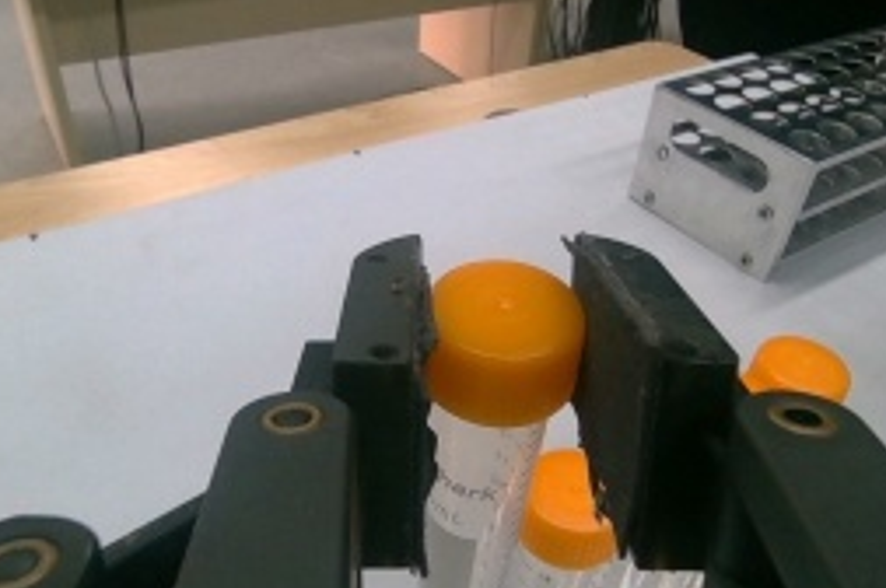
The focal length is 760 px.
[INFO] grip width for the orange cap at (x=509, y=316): 0.02 m.
